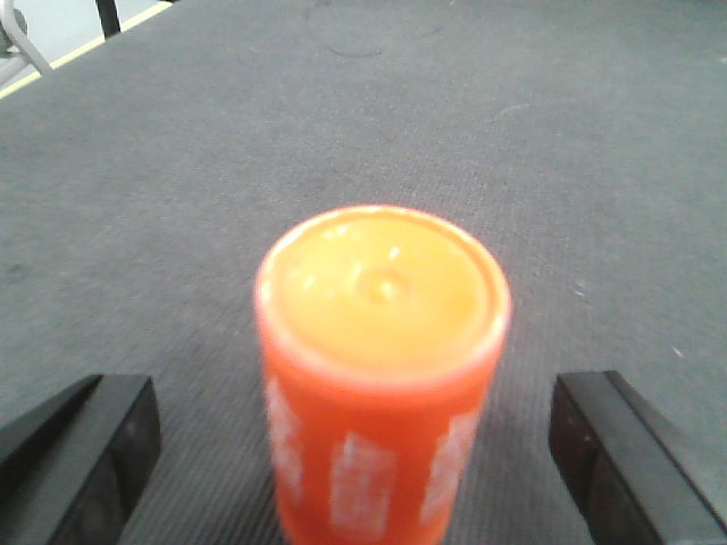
What distance is pixel (467,375) from the camera at in cm?
Its depth is about 8.9 centimetres.
the depth at pixel (142,479) in cm?
Around 10.1 centimetres.
Estimate depth: pixel (704,58). (Unit: cm)
It's roughly 35.1 centimetres from the lens.
How far is pixel (643,393) from me, looking through this camera in cm?
It's about 17.1 centimetres away.
Give the depth of pixel (38,321) relative to the camera. (Unit: cm)
Roughly 17.9 centimetres.
How much is the distance from pixel (611,352) to pixel (38,321) in cm?
About 18.2 centimetres, straight-line.
i need the depth for pixel (611,352)
(Unit: cm)
18.2 centimetres, roughly.
